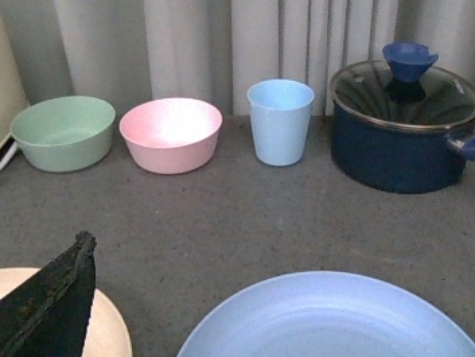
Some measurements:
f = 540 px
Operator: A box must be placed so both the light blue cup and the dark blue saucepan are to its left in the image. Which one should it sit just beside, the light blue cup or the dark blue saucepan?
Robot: the dark blue saucepan
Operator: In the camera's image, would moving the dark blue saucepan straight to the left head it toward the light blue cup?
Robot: yes
